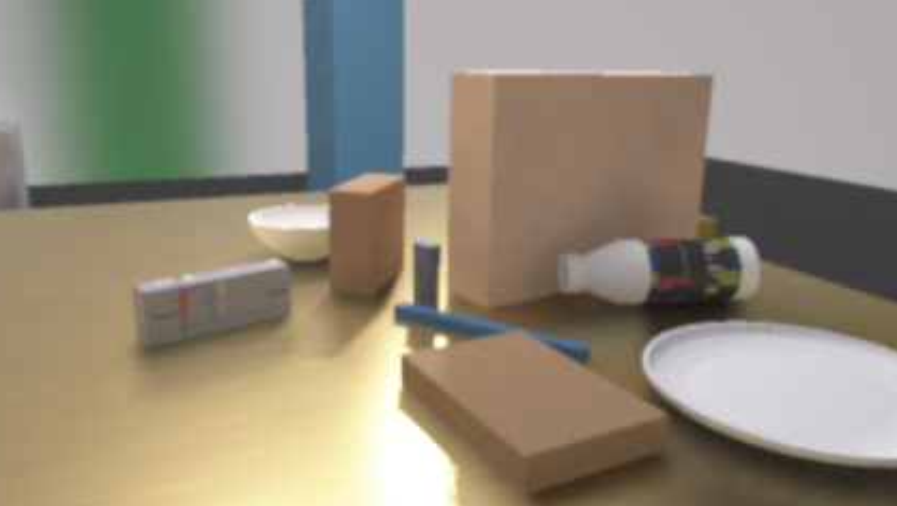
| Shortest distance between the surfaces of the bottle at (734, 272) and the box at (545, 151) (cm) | 0.7 |
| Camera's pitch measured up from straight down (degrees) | 75 |
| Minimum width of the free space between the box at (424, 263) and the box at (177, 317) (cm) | 9.1 |
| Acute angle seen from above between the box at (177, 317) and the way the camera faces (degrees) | 48 |
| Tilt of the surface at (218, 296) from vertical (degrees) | 0 |
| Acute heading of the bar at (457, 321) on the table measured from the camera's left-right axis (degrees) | 32 |
